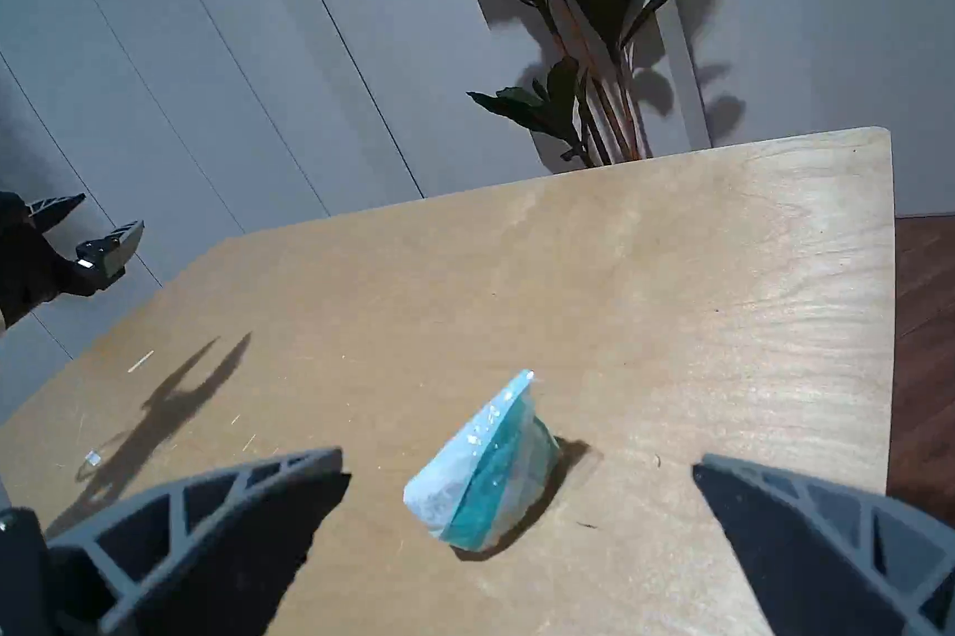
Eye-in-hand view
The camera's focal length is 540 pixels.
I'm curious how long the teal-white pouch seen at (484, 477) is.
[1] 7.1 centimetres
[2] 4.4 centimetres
[1]
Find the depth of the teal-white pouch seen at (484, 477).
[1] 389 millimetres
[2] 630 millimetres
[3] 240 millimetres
[3]
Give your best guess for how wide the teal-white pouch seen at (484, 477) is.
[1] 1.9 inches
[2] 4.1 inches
[1]
